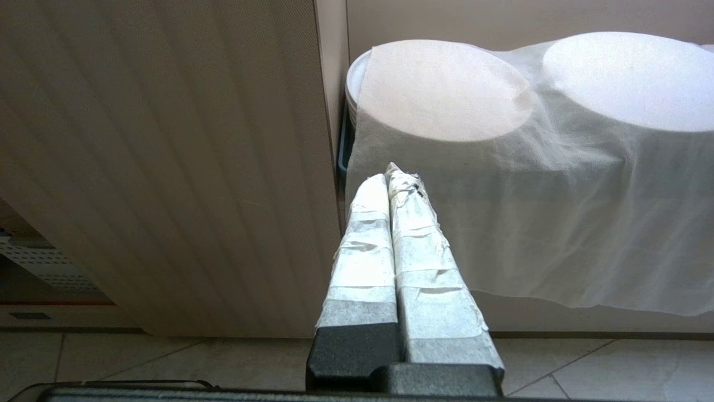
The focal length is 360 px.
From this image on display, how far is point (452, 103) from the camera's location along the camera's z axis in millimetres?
428

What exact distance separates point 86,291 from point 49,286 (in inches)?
3.37

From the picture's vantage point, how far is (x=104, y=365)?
72.2 centimetres

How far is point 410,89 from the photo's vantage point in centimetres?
44.1

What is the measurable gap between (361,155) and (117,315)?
24.81 inches

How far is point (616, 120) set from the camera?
1.335 feet

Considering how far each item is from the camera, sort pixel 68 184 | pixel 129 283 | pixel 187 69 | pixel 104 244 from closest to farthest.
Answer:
pixel 187 69 < pixel 68 184 < pixel 104 244 < pixel 129 283

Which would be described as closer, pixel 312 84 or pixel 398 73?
pixel 312 84

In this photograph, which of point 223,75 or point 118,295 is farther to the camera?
point 118,295

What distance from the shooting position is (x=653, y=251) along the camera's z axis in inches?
19.12

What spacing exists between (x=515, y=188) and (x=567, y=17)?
0.394m

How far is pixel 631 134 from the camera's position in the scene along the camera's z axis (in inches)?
15.77

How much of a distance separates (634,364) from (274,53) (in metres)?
0.835

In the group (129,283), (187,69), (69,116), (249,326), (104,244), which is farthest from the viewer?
(249,326)

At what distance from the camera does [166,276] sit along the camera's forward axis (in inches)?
21.73

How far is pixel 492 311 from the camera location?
0.630 metres

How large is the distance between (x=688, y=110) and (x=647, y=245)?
180 millimetres

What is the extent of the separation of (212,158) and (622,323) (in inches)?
29.47

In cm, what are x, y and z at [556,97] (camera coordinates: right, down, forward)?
(24.7, -13.0, 44.3)

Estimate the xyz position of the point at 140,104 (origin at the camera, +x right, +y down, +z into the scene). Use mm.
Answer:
(-206, -92, 334)

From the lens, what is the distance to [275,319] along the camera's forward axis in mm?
645

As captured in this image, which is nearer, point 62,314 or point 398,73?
point 398,73

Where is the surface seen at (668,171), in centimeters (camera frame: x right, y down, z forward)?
(35.8, -3.6, 40.7)
